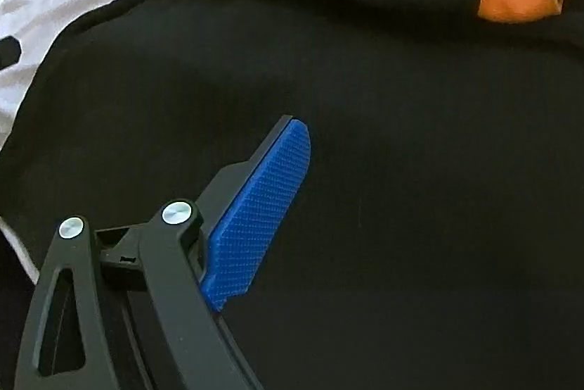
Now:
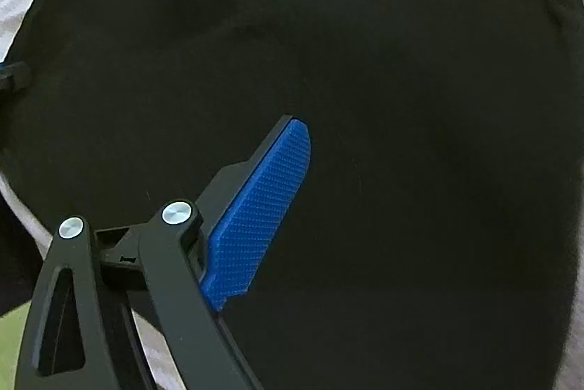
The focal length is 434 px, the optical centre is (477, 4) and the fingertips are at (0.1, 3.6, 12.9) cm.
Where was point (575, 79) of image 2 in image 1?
out of view
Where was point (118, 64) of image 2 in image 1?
[146, 156]
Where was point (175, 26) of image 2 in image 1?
[209, 122]
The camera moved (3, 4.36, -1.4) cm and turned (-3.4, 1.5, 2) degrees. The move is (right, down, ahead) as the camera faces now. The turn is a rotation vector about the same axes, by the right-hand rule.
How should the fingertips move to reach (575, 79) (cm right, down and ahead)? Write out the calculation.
In image 1: out of view, so can't triangulate
Depth by eye ≈ 17.5 cm
Right of the camera ≈ 4.1 cm
Down from the camera ≈ 3.1 cm
Offset = (right, down, depth) - fingertips = (4.1, 3.1, 17.5) - (0.1, 3.6, 12.9) = (4.0, -0.5, 4.6) cm
Would closing now pinch that exact spot? no
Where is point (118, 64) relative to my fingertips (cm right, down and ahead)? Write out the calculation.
In image 1: (146, 156)
Lens distortion: too large to triangulate
Depth by eye ≈ 19.1 cm
Right of the camera ≈ -21.5 cm
Down from the camera ≈ 3.6 cm
Offset = (right, down, depth) - fingertips = (-21.5, 3.6, 19.1) - (0.1, 3.6, 12.9) = (-21.6, 0.0, 6.2) cm
Would closing now pinch that exact spot? no
